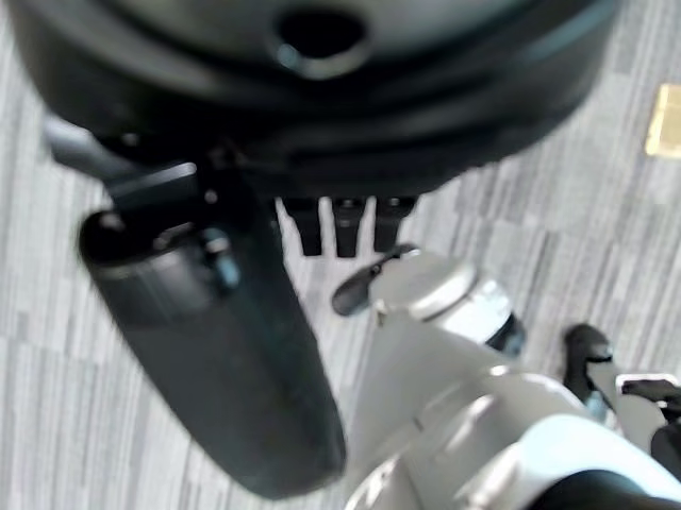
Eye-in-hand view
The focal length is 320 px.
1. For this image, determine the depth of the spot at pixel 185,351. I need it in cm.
6.0 cm.
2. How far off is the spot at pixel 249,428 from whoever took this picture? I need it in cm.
About 7.6 cm from the camera.
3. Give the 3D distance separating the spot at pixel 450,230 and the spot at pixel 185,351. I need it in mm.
Just about 612 mm.
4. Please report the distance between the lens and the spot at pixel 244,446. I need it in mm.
I'd estimate 79 mm.
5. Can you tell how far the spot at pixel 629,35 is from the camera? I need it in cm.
That's 55.4 cm.
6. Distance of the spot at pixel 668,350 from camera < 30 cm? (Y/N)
N
